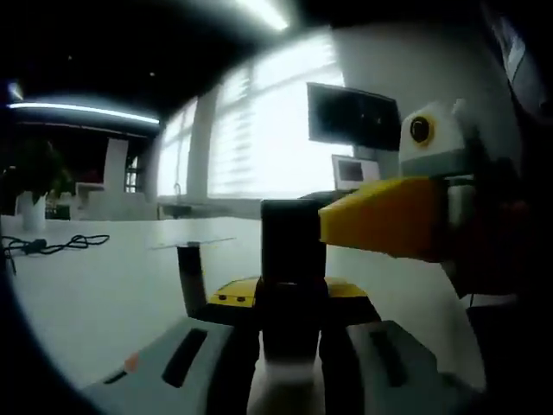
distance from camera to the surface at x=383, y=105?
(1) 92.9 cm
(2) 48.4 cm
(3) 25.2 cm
1
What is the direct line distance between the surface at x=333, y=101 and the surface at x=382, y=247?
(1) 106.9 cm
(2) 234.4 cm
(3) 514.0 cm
1
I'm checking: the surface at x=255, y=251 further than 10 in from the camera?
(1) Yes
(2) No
1
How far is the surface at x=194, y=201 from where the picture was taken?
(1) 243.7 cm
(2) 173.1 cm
1
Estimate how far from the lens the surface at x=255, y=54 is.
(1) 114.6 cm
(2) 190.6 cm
2
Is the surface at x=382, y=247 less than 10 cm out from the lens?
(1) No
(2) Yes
2
